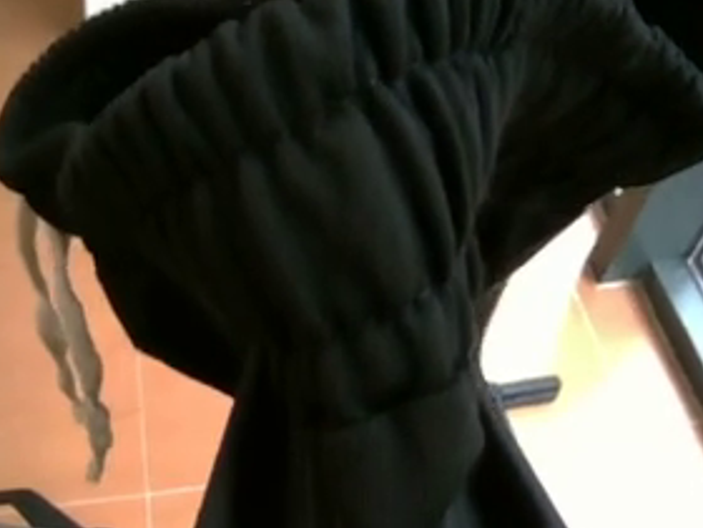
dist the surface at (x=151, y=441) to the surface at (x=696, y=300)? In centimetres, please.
103.1 centimetres
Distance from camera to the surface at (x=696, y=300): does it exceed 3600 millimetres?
no
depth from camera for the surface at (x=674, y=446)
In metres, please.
1.391 metres
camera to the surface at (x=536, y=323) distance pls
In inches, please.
60.8 inches
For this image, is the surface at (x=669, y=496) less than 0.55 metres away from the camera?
no
